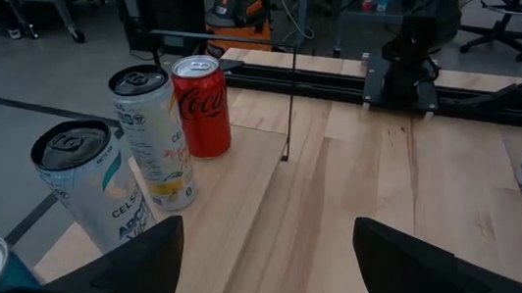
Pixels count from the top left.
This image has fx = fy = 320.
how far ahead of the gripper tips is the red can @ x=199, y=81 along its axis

Looking down the gripper's axis, the fingertips are behind the red can @ x=199, y=81 by 0.274 meters.

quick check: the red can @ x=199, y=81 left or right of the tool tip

With respect to the fingers, the red can @ x=199, y=81 is located on the left.

